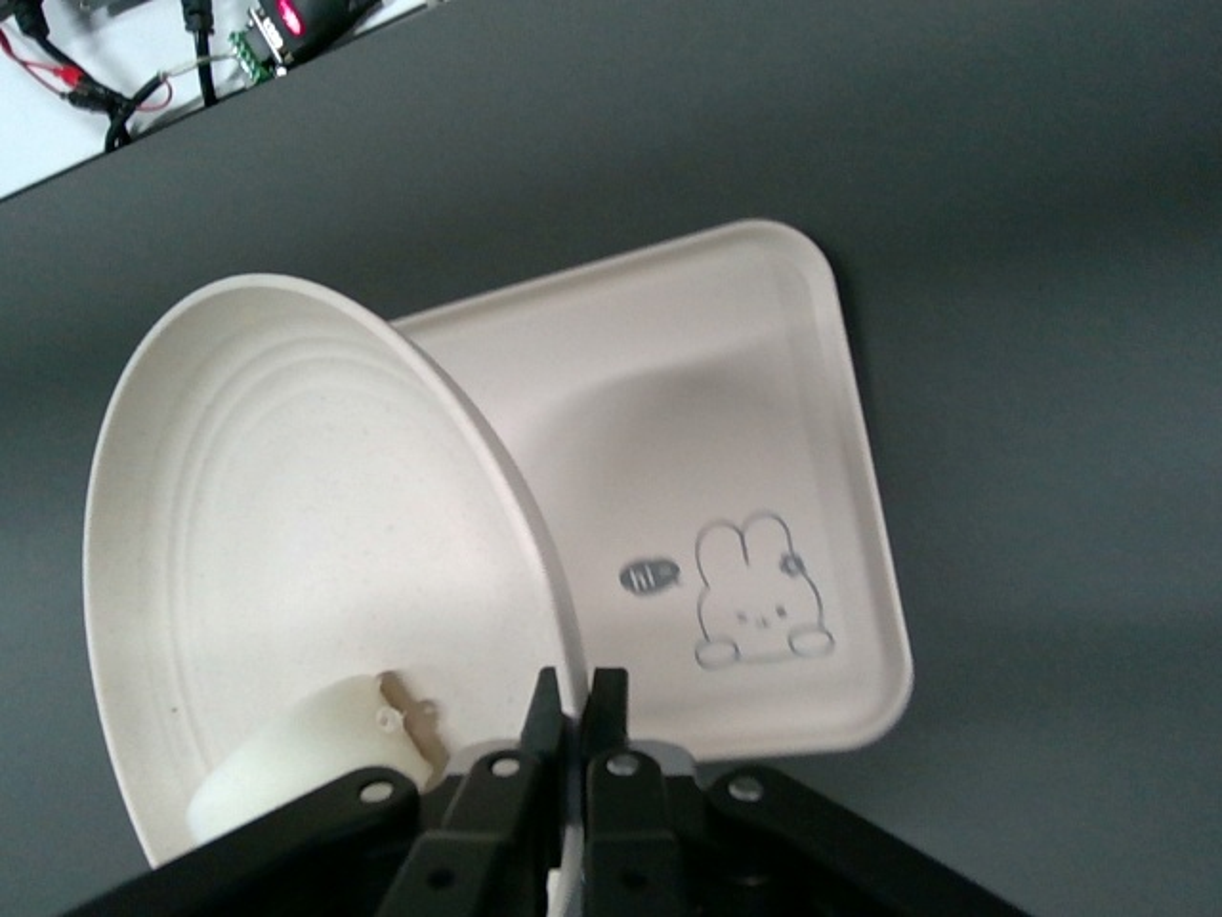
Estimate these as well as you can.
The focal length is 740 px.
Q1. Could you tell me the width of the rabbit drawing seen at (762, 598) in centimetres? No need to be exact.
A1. Approx. 5 centimetres

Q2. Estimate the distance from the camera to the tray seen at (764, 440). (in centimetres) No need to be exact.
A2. Approx. 32 centimetres

